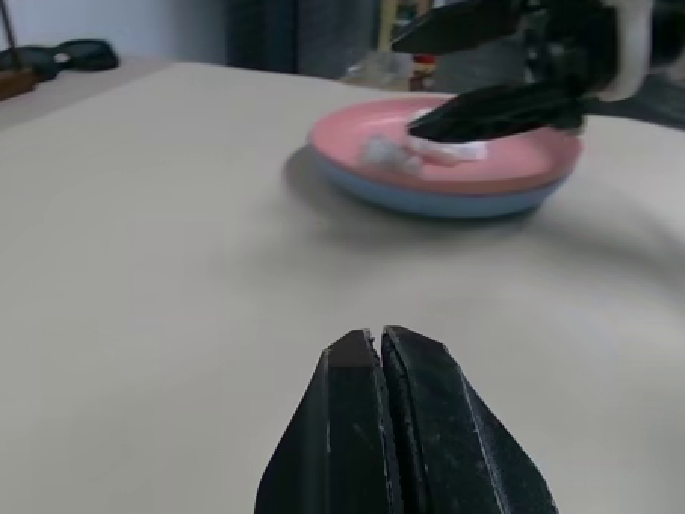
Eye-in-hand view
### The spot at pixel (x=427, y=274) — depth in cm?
33.1

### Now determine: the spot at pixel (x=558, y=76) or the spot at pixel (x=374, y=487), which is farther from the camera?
spot at pixel (x=558, y=76)

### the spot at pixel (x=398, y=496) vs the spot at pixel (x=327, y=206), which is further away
spot at pixel (x=327, y=206)

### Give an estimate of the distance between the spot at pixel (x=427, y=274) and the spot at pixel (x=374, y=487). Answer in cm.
27.5

